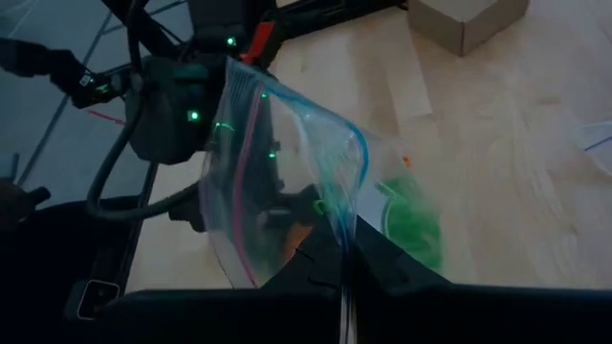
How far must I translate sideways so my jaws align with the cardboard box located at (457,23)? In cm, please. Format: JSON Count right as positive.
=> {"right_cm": 16.7}
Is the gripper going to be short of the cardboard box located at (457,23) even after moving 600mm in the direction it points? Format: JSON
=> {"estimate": false}
